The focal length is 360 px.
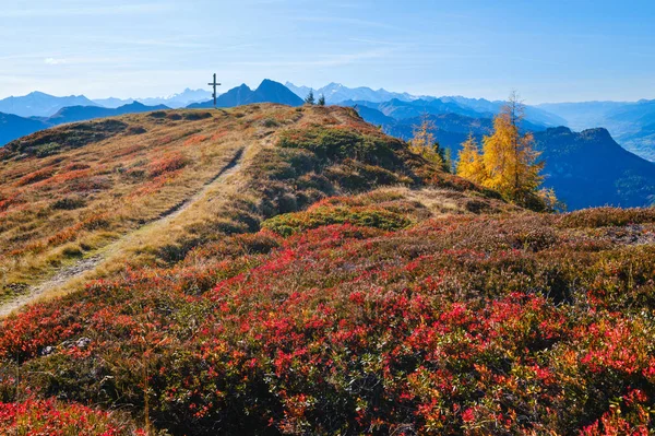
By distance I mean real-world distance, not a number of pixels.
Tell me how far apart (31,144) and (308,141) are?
2187 inches

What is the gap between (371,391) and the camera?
5984 mm

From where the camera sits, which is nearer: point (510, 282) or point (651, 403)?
point (651, 403)

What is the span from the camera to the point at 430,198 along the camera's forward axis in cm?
2812

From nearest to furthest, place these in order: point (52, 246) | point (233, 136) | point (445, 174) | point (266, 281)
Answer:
point (266, 281) → point (52, 246) → point (445, 174) → point (233, 136)

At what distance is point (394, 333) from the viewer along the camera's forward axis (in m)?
7.05

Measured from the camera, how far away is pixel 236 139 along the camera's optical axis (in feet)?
141

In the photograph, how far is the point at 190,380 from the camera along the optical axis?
22.0 feet

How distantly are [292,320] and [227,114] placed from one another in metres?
76.1

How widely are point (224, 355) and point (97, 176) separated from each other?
34.5 metres

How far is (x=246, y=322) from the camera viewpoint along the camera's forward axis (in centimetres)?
824

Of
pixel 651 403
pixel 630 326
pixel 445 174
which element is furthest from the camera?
pixel 445 174

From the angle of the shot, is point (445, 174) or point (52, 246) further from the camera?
point (445, 174)

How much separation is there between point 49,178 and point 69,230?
76.1 ft

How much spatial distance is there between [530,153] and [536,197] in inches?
216

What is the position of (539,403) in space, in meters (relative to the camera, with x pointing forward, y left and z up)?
(4.90, -2.87, -2.51)

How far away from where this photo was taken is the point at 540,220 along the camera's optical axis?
14.0m

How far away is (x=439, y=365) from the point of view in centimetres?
600

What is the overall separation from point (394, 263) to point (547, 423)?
616 cm

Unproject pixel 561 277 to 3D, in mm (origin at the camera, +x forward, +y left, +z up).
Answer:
(8109, -5239, -1319)

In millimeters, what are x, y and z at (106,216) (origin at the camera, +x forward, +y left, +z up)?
(20547, 12532, 62)

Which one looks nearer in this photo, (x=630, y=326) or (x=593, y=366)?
(x=593, y=366)

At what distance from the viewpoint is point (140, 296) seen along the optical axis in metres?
10.5
